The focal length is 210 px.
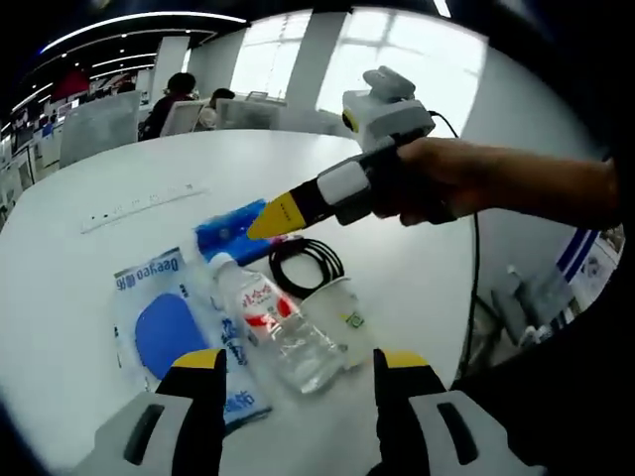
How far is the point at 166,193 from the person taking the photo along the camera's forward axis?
1.177ft

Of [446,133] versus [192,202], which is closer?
[192,202]

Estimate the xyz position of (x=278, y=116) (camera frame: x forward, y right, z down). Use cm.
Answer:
(127.8, -22.6, -96.3)

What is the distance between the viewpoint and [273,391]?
17.0 centimetres

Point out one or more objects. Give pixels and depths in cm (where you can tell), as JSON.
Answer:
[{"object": "blue packet", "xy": [230, 233], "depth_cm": 28.2}, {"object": "clear plastic cup", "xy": [342, 317]}, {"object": "long white strip", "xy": [144, 205], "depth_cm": 31.5}, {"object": "coiled black cable", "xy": [303, 263]}, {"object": "clear water bottle", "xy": [278, 327]}, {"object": "white table", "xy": [89, 288]}]

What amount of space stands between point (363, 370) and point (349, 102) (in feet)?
0.89

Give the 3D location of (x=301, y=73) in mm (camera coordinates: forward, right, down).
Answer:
(2279, -128, -2596)

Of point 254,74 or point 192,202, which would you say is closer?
point 192,202

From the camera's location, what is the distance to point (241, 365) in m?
0.18

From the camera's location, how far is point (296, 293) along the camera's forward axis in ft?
0.85

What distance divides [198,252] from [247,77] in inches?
175.41

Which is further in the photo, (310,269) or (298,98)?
(298,98)

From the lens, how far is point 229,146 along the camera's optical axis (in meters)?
0.65

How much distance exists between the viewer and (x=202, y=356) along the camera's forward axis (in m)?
0.09

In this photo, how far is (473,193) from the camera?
125 millimetres

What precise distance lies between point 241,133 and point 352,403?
1009mm

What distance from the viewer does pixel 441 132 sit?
1494 millimetres

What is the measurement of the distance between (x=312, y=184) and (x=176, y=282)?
195 millimetres
